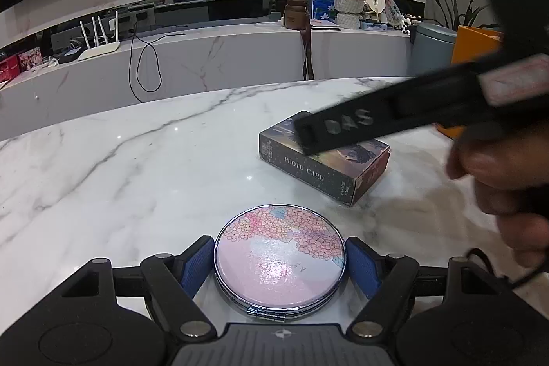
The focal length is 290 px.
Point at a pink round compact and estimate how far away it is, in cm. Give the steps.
Location: (280, 258)
Edge pixels: (214, 262), (345, 262)
Size in pixels = 345 − 214 = 131 px
True size ≈ 6.4 cm
Depth = focal length × true size ÷ size in pixels = 290 × 6.4 ÷ 131 = 14.2 cm
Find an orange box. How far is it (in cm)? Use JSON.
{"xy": [473, 42], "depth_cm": 21.0}
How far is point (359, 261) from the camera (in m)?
0.126
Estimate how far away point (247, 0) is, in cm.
127.7
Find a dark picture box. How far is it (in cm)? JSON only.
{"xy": [343, 173], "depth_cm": 18.7}
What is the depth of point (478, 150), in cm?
11.1
